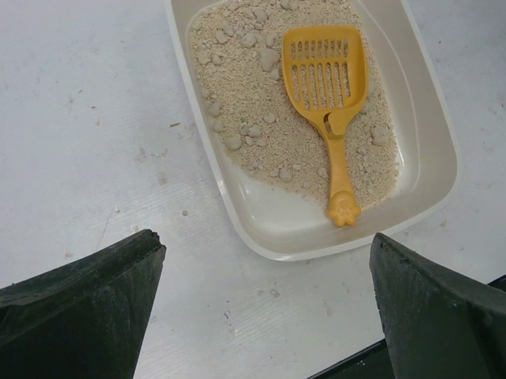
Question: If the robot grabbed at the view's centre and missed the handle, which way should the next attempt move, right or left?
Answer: right

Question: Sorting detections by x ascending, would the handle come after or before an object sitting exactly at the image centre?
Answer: after

